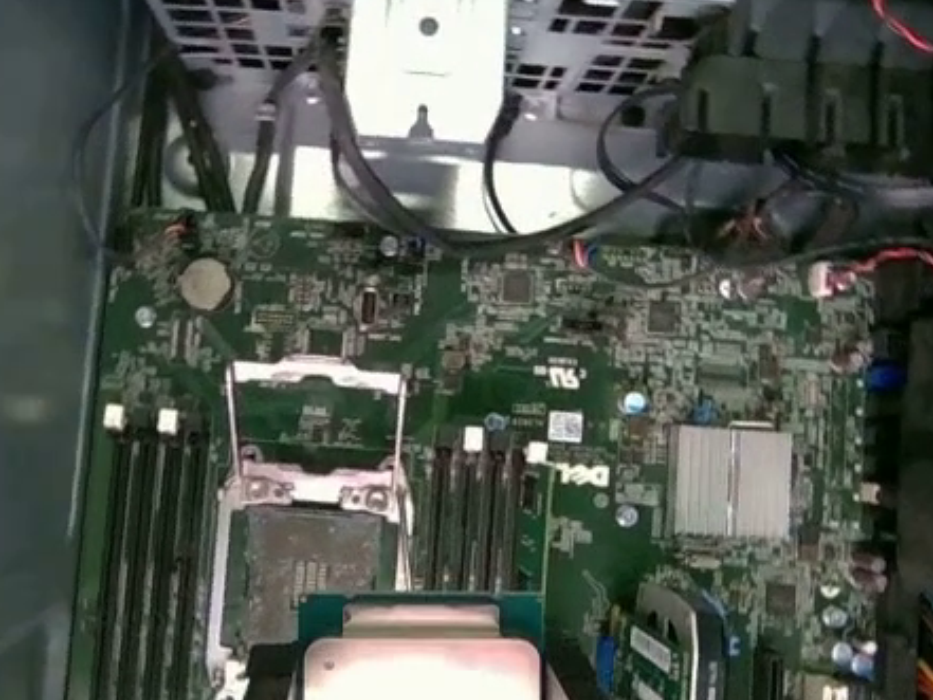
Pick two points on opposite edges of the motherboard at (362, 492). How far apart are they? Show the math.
Physical size ≈ 30.3 cm
Edge pixels: (87, 487), (866, 503)
Size in pixels = sqrt((866 - 87)^2 + (503 - 487)^2) = 779 px
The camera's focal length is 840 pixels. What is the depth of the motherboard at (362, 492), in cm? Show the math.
Distance = focal length * physical size / size in pixels = 840 * 30.3 / 779 = 32.7 cm
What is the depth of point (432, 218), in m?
0.35
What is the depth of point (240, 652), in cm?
31.9
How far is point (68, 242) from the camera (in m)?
0.30
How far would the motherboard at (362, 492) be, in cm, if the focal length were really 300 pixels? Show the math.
Distance = focal length * physical size / size in pixels = 300 * 30.3 / 779 = 11.7 cm
